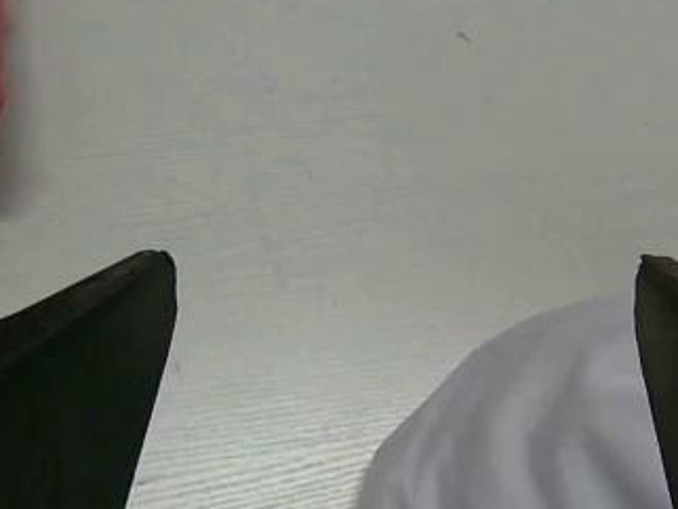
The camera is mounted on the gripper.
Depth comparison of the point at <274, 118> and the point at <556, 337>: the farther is the point at <274, 118>.
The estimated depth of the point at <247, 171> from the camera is 44 cm.
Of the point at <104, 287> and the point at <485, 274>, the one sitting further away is the point at <485, 274>.
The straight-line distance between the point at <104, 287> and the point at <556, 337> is 23 cm.
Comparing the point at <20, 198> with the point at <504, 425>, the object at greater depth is the point at <20, 198>.
